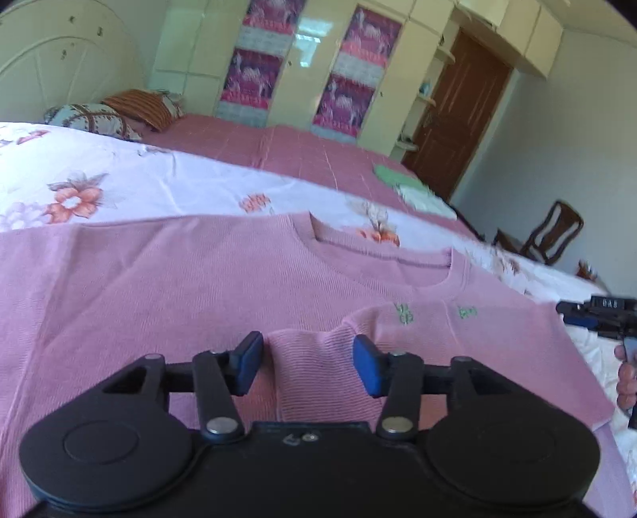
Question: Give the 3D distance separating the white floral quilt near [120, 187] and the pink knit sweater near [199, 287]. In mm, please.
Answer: Around 140 mm

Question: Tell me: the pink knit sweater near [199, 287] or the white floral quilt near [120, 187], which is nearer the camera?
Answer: The pink knit sweater

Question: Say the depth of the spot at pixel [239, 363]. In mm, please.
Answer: Around 101 mm

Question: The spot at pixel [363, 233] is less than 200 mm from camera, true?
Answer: No

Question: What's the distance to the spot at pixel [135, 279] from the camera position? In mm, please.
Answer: Around 148 mm

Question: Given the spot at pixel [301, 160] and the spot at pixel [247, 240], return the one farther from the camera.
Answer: The spot at pixel [301, 160]

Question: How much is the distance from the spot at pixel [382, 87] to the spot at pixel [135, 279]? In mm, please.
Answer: Around 2362 mm

